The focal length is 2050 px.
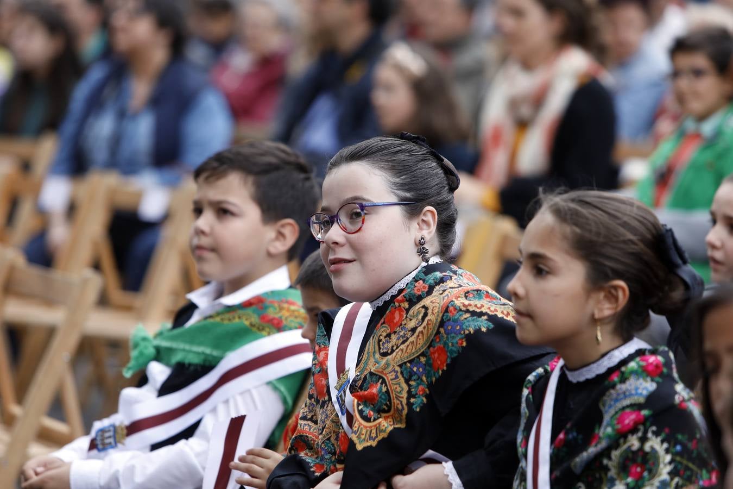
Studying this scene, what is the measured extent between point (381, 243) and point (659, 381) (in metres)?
0.83

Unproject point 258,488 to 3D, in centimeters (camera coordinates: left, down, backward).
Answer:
(23, 52, -437)

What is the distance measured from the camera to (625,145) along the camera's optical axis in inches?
404

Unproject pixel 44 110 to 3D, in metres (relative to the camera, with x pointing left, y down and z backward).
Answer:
(2.16, -0.90, -13.75)

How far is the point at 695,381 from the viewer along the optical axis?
3.51 m

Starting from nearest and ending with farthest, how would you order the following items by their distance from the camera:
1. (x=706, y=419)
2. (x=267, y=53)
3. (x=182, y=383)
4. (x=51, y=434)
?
(x=706, y=419) < (x=182, y=383) < (x=51, y=434) < (x=267, y=53)

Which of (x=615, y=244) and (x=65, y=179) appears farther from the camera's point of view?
(x=65, y=179)

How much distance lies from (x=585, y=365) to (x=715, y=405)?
57cm

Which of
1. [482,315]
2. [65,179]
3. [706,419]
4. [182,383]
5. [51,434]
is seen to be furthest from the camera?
[65,179]

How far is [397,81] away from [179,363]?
4.70 m

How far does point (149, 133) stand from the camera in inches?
450

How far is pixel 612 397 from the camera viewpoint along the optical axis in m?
3.45

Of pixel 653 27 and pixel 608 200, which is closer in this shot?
pixel 608 200

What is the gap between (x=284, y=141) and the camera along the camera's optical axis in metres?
12.4

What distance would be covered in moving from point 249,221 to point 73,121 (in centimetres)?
717

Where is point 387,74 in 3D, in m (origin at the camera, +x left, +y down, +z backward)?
(-0.10, -0.82, -9.89)

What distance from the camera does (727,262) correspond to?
14.5ft

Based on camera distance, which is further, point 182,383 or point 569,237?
point 182,383

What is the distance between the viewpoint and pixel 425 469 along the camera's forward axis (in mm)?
3826

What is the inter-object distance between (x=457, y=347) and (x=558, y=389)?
0.83 ft

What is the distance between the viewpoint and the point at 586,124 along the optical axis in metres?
8.85

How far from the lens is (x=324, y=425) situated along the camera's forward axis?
13.9ft

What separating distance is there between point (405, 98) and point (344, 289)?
5785 mm
